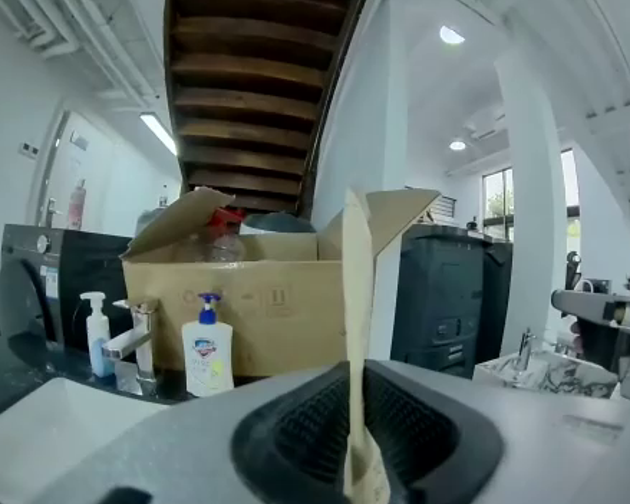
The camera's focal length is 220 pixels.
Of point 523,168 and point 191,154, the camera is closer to point 523,168.
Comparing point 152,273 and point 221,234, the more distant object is point 221,234.
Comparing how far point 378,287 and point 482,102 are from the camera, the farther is point 482,102.
